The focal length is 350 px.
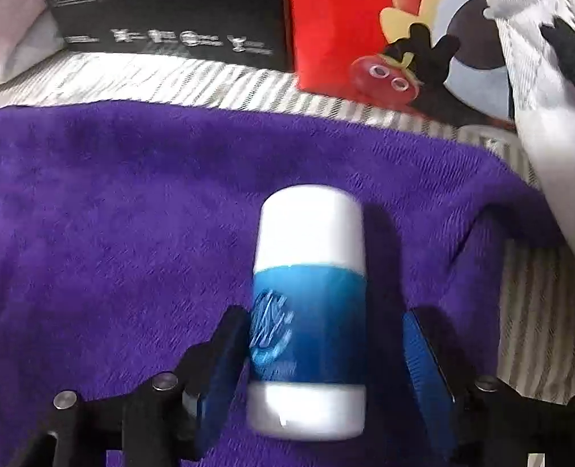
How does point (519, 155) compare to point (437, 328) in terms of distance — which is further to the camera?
point (519, 155)

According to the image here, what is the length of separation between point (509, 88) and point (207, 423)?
0.154m

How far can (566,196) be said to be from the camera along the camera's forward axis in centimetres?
6.4

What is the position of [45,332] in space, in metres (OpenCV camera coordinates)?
(-0.116, 0.047, 0.133)

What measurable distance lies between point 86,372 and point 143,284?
0.159 ft

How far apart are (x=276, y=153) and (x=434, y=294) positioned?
0.078 metres

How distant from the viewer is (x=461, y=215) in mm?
106

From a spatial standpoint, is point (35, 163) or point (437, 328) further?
point (35, 163)

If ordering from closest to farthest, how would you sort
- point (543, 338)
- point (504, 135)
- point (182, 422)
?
point (182, 422), point (543, 338), point (504, 135)

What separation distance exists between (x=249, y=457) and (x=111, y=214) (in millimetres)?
122

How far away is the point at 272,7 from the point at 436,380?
173 millimetres

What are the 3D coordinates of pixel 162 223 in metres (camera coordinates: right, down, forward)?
(-0.055, -0.004, 0.148)

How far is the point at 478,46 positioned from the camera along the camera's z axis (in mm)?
103

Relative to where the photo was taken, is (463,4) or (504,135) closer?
(463,4)

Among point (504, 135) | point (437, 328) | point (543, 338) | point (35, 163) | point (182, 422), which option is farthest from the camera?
point (35, 163)

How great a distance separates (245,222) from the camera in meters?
0.142

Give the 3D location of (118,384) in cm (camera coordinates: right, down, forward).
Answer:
(-7.0, 6.1, 12.2)

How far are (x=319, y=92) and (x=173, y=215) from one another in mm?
97

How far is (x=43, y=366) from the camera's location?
0.416 ft

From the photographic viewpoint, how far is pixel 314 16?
136 millimetres

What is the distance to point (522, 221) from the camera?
10.6cm

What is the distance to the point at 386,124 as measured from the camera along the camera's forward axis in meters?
0.165

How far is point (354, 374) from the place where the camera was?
91 millimetres
